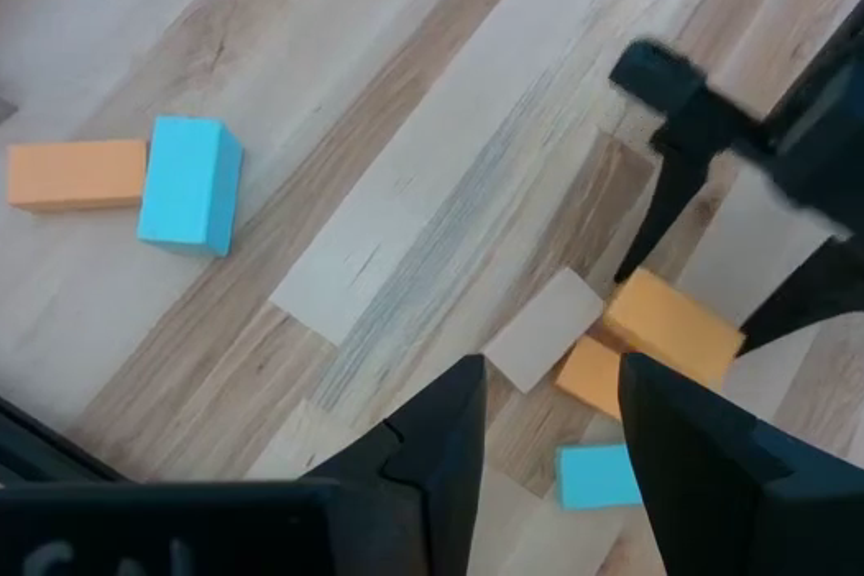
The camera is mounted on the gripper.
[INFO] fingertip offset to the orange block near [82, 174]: 21.2 cm left, 2.0 cm up, 15.9 cm forward
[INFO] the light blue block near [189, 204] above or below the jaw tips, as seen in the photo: above
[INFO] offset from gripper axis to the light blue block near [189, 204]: 15.6 cm left, 0.8 cm up
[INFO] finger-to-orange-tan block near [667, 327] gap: 15.9 cm
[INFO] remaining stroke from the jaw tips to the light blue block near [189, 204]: 14.6 cm
